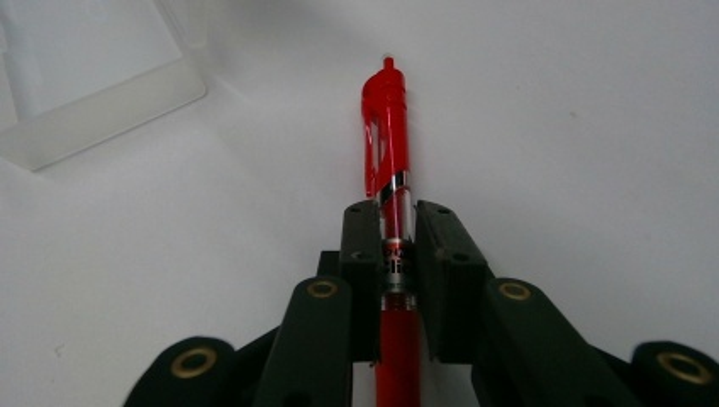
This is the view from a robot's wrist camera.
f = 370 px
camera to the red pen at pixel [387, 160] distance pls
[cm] 10.3cm
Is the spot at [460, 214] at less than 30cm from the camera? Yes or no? Yes
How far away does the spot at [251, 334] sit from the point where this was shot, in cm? 10.4cm
